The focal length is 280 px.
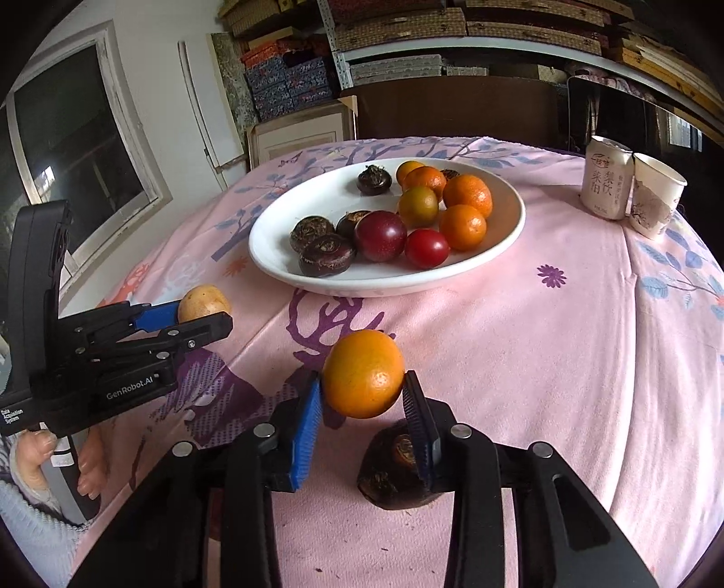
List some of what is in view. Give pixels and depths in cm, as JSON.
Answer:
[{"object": "dark fruit", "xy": [388, 471], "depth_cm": 10.1}, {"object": "orange", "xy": [364, 374], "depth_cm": 10.8}]

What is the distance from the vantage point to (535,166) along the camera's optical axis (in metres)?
0.327

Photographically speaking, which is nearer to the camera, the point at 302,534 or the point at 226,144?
the point at 302,534

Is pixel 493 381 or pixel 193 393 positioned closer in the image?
pixel 493 381

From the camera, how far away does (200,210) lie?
1.466 feet

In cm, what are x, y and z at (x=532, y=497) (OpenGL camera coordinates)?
(4.2, -4.7, -4.8)

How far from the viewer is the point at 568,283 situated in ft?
0.564

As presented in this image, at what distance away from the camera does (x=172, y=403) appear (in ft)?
0.559

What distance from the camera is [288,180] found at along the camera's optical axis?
1.497 feet

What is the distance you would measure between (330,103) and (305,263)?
117.0 cm

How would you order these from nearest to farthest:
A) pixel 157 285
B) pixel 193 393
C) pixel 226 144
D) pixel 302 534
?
pixel 302 534 < pixel 193 393 < pixel 157 285 < pixel 226 144

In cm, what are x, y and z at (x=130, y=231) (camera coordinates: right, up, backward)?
(-103.6, 34.4, -88.2)

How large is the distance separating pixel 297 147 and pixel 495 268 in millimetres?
1283

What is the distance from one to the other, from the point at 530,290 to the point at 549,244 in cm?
7.0

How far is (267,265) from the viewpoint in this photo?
194 millimetres

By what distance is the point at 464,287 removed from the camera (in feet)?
0.632

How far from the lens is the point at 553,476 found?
49mm

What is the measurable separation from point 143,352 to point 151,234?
4.150ft
